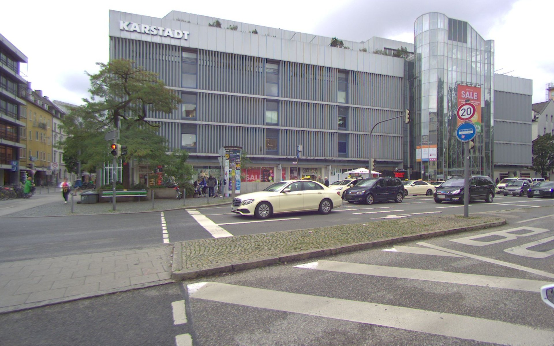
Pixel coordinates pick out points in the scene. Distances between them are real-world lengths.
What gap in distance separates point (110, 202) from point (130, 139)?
3.99 metres

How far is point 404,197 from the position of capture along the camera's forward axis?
18766mm

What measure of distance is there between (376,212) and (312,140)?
3115cm

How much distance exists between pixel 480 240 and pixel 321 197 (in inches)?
246

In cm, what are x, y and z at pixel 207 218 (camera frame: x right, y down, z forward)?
(-265, 154, 1046)

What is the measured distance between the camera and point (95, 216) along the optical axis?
1133 cm

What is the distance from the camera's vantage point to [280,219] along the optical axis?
10.3 meters

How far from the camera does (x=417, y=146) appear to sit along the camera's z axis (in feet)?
143

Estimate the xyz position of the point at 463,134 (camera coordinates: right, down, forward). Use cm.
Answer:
(621, -132, 959)

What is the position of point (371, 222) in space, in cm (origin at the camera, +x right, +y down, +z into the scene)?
(270, 133, 833)

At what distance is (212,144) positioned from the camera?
124ft

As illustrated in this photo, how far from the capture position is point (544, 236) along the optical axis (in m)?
6.96

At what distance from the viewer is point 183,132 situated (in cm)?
3701

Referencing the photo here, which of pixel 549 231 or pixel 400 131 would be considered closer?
pixel 549 231

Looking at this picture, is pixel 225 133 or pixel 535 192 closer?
pixel 535 192

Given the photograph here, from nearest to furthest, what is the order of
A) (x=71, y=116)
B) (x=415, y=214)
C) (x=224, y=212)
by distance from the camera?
(x=415, y=214) → (x=224, y=212) → (x=71, y=116)

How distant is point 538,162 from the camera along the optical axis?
203 feet

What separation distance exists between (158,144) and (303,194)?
11.3 meters

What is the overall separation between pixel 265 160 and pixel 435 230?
111ft

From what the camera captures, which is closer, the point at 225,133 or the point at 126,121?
the point at 126,121

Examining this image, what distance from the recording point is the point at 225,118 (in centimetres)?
3782

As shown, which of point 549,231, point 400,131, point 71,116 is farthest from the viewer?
point 400,131

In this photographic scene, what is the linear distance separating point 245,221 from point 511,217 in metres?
9.23
